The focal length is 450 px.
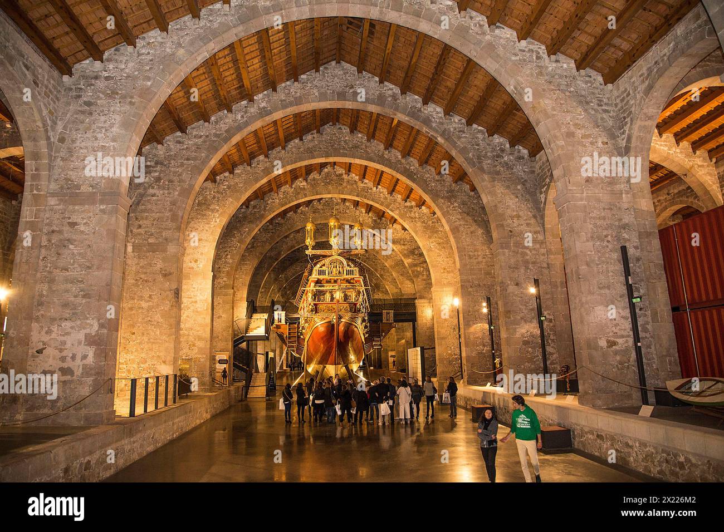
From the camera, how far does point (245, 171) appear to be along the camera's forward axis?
17.1 metres

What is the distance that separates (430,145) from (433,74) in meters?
3.50

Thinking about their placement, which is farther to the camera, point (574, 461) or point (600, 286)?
point (600, 286)

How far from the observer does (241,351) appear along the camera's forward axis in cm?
2292

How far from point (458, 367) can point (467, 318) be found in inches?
143

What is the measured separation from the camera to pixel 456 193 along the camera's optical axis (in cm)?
1720

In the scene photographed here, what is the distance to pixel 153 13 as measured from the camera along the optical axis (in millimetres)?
8836

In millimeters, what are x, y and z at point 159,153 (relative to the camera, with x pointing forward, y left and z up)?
(13328, 5962, 3312)

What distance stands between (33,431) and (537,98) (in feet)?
35.8

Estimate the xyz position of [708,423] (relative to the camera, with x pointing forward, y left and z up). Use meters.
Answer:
(6.49, -4.96, -2.25)

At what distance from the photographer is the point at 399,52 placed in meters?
12.6

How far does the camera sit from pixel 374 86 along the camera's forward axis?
14.3m

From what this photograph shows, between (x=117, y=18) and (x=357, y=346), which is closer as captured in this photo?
(x=117, y=18)

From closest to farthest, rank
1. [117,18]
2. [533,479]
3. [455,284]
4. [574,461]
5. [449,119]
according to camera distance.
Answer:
[533,479] < [574,461] < [117,18] < [449,119] < [455,284]

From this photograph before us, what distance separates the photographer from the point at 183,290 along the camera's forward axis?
15961 mm

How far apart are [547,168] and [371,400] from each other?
8193 millimetres

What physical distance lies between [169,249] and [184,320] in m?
4.03

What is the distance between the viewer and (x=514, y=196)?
13492 mm

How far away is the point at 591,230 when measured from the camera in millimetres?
8867

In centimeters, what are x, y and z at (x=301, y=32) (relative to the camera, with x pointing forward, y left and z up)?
(1208, 161, 622)

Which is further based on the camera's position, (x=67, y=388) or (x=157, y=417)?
(x=157, y=417)

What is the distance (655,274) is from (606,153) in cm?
263

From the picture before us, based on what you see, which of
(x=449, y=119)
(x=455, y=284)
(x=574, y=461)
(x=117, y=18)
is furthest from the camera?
(x=455, y=284)
